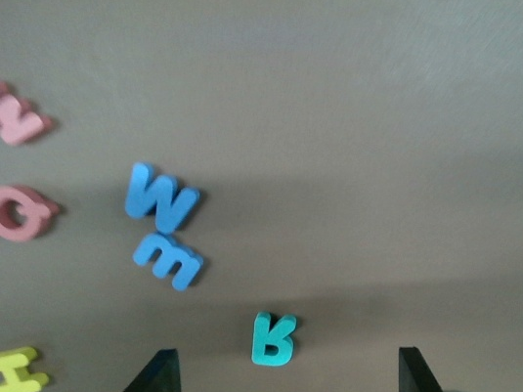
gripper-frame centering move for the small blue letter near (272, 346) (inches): 0.6 left, 1.3 down
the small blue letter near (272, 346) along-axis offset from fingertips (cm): 7.7
